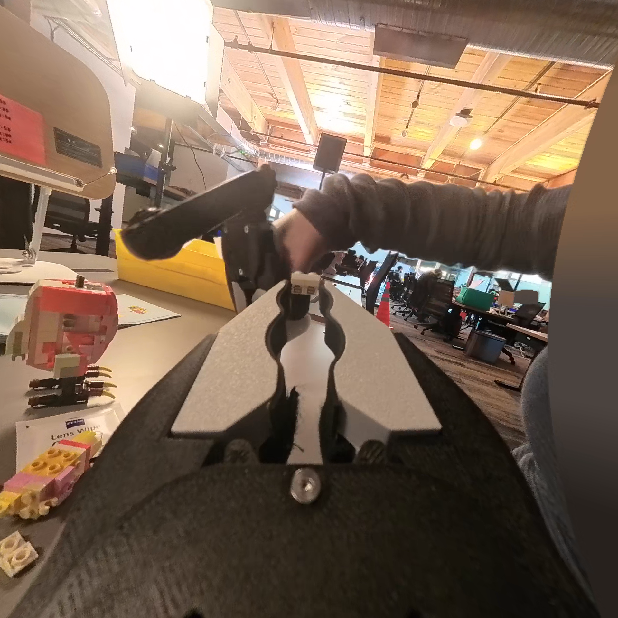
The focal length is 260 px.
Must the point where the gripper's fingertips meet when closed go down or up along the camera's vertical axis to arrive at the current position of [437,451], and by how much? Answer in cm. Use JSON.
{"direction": "down", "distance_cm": 4.8}

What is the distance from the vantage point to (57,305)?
17.2cm

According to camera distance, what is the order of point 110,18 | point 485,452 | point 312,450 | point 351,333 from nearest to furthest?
point 485,452, point 351,333, point 312,450, point 110,18

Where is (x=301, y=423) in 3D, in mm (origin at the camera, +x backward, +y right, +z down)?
(-247, -7, 109)

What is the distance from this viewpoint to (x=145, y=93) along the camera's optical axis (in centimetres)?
80.8

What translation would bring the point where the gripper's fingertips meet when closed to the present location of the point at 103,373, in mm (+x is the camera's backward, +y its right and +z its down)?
(-69, -175, 70)

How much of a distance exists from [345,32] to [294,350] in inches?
170.20

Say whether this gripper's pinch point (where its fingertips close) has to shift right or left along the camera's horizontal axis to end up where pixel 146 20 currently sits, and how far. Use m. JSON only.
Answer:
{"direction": "left", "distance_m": 0.412}

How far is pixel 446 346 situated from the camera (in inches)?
158.80

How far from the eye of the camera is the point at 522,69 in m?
2.887

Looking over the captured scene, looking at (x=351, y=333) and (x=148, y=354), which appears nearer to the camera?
(x=351, y=333)

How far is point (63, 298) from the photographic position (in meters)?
0.172

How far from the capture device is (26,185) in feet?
7.196

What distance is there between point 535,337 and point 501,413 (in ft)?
3.066

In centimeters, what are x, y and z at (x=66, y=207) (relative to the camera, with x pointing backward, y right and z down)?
(-254.8, -238.3, -99.8)

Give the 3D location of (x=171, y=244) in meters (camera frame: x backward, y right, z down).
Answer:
(-0.177, -0.094, -0.044)

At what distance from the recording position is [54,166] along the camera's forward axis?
1.413 feet

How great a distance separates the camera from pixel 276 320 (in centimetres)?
10.1

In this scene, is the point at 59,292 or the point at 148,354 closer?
the point at 59,292

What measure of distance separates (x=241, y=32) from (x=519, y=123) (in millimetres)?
4140

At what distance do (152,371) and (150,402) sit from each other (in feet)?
0.748

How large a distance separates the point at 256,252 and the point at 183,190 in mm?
2759

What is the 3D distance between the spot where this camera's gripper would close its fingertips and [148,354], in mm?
237

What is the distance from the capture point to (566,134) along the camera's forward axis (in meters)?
3.315

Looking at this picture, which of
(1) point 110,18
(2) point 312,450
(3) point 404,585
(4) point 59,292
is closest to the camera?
(3) point 404,585

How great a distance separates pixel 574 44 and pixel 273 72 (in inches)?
154.95
